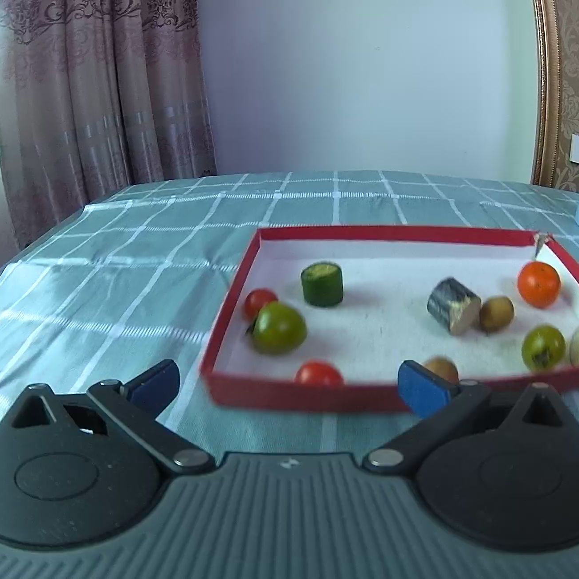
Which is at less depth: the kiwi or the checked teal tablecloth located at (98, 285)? the kiwi
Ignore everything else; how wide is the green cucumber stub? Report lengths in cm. approx. 3.2 centimetres
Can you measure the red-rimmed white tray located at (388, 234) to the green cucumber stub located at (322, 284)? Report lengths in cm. approx. 10.8 centimetres
